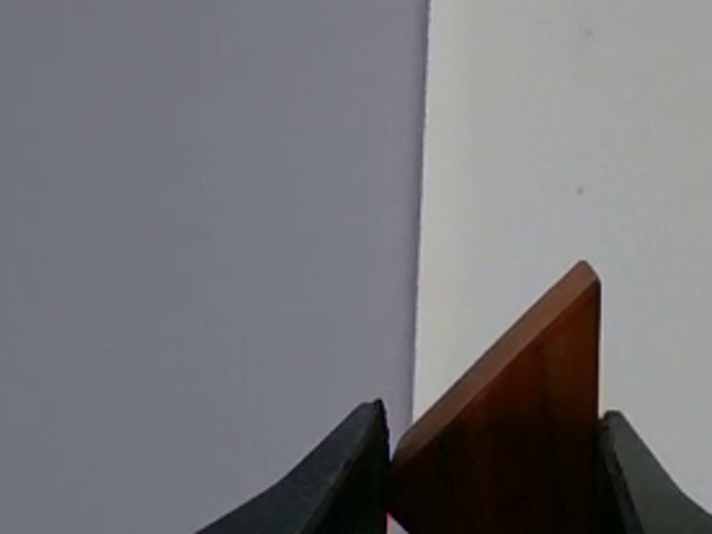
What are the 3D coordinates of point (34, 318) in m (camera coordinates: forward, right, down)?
(0.550, -0.161, 0.027)

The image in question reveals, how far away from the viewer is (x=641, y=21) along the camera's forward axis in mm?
490

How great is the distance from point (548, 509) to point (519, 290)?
0.433 metres

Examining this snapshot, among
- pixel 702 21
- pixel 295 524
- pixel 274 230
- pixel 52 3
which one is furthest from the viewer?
pixel 274 230

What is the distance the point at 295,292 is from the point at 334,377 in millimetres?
60

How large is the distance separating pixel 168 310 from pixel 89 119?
110 mm

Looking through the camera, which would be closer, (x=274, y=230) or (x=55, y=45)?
(x=55, y=45)

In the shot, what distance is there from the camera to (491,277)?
0.588 meters

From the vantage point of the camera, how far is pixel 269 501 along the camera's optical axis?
110mm

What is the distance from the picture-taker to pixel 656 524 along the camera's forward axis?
0.096m

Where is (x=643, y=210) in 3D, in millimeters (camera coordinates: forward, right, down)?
(486, 142, -28)

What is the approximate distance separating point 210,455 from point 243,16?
252 mm

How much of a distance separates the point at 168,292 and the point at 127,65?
0.405 feet

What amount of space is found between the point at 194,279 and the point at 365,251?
112mm

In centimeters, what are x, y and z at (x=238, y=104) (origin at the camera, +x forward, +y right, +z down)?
(60.1, -6.4, -9.2)

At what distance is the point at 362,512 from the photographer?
12.4cm

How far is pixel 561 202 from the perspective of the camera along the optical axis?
538 mm

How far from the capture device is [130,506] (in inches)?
22.74

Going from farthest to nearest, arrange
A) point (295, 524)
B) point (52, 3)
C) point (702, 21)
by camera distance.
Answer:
point (52, 3) → point (702, 21) → point (295, 524)

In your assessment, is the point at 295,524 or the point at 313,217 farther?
the point at 313,217

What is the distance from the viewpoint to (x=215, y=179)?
1.955 ft

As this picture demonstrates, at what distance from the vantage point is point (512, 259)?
1.876 feet
